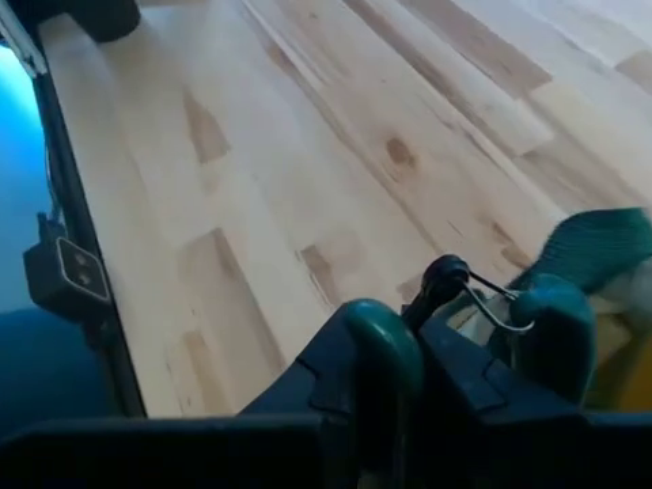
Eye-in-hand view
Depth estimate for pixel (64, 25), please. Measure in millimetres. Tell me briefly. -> Looking through the camera, pixel (64, 25) is about 540 millimetres away.
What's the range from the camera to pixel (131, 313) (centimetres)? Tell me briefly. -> In this image, the depth of pixel (131, 313) is roughly 33.2 centimetres.
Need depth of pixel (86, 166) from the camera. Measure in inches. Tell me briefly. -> In camera coordinates, pixel (86, 166) has a depth of 16.4 inches.
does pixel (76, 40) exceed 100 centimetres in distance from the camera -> No
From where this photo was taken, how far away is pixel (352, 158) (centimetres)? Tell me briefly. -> From the viewpoint of this photo, pixel (352, 158) is 36.7 centimetres away.
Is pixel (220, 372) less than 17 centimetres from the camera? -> No
